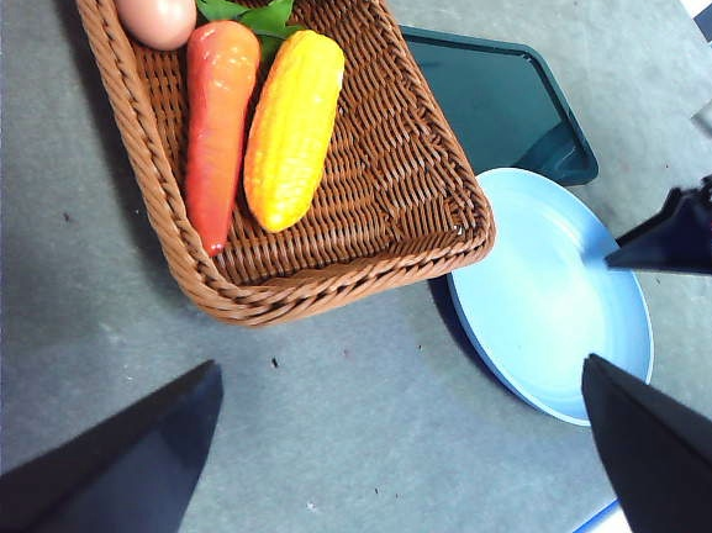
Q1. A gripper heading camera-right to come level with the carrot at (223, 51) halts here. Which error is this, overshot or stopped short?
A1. overshot

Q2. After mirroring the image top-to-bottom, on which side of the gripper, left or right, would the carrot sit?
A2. left

